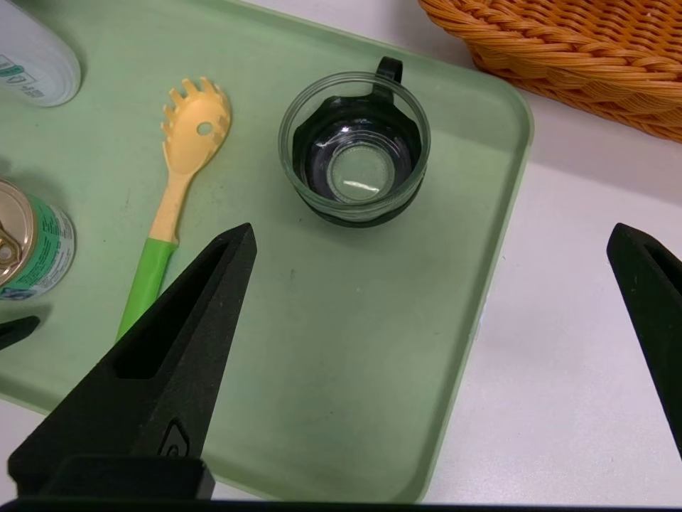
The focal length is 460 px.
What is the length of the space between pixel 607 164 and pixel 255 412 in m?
0.26

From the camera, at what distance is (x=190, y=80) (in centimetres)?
28.7

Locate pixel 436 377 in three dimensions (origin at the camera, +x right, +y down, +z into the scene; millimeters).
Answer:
(54, 68, 253)

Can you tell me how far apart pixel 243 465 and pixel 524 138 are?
9.73 inches

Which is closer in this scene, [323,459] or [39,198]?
[323,459]

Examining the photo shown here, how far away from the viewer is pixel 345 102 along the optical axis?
254 mm

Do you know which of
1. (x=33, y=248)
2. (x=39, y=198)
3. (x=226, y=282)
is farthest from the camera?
(x=39, y=198)

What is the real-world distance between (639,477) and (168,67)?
0.37 meters

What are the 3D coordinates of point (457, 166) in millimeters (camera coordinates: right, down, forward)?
(72, -55, 276)

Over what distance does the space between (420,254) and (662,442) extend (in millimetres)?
169

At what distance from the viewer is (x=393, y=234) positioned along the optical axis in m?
0.27

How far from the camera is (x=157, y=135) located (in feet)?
0.99

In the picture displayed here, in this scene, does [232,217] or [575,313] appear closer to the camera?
[575,313]

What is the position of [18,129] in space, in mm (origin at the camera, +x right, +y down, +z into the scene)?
(-201, -80, 311)

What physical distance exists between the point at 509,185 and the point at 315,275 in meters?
0.13

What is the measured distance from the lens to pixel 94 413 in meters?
0.07

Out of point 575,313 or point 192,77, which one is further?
point 192,77

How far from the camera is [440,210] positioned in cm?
27.1

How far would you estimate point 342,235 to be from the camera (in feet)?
0.90

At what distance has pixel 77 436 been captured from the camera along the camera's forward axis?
0.218 ft

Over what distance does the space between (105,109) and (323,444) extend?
24.6cm

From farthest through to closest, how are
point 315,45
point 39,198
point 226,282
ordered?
point 315,45 > point 39,198 > point 226,282

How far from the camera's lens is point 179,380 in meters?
0.08
